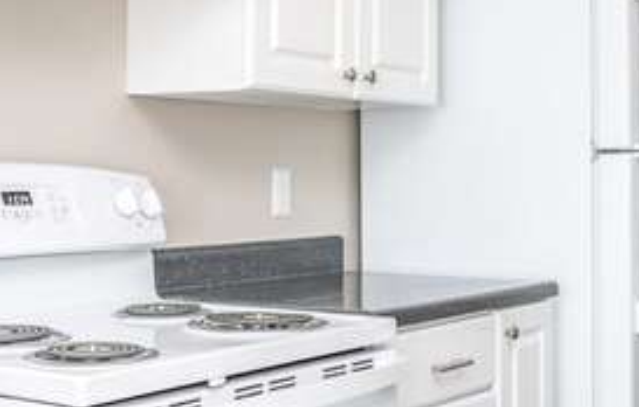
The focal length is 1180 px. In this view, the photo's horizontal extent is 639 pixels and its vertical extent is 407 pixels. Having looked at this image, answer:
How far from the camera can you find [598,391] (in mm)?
2817

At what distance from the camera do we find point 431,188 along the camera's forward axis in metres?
2.99

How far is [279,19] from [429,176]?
79 centimetres

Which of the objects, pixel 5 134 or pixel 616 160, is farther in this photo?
pixel 616 160

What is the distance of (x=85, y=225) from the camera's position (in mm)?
2192

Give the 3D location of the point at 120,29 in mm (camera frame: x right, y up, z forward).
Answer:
(-402, 352, 2394)

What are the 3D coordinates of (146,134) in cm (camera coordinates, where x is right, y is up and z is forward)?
(-36, 14, 247)

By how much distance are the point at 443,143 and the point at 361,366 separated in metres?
1.11

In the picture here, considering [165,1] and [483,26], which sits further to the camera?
[483,26]

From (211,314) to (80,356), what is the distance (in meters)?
0.52

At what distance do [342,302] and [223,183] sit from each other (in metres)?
0.53

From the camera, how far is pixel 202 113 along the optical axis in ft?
8.59

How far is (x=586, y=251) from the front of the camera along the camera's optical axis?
9.14 feet

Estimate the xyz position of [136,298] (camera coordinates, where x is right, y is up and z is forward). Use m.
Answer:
(-0.36, -0.19, 2.35)

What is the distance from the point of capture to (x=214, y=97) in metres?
2.48

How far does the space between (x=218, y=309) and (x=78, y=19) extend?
628mm

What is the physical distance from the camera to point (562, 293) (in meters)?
2.83

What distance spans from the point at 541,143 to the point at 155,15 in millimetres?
1004

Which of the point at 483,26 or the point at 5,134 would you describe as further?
the point at 483,26

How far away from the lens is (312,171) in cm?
299

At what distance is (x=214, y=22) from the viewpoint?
231 cm
